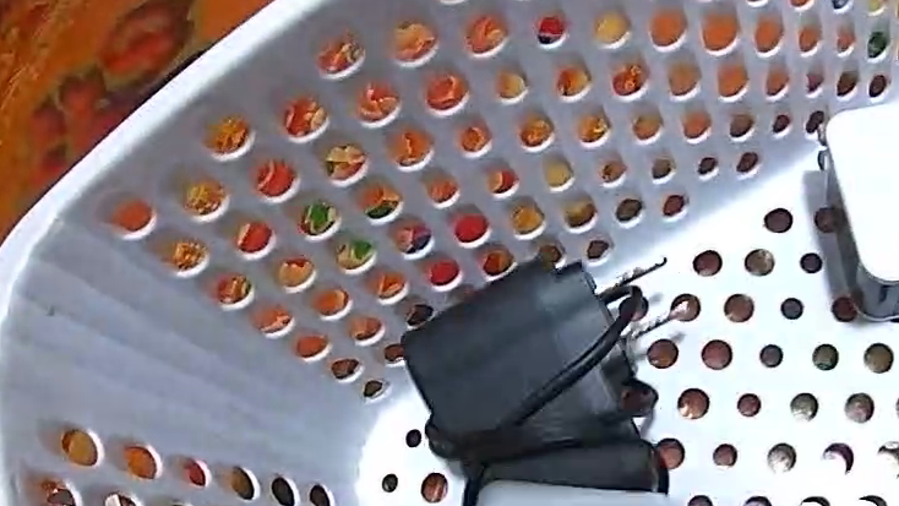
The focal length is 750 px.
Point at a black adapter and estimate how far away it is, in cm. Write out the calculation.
Pixel: (530, 387)
Edge pixels: (513, 271), (551, 483)
Apparent size = √((551 - 513)² + (483 - 271)²) = 215 px
True size ≈ 4.9 cm
Distance = focal length × true size / apparent size = 750 × 4.9 / 215 = 17.1 cm
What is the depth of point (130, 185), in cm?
11.2
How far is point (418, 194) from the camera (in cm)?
15.2
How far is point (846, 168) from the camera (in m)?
0.16
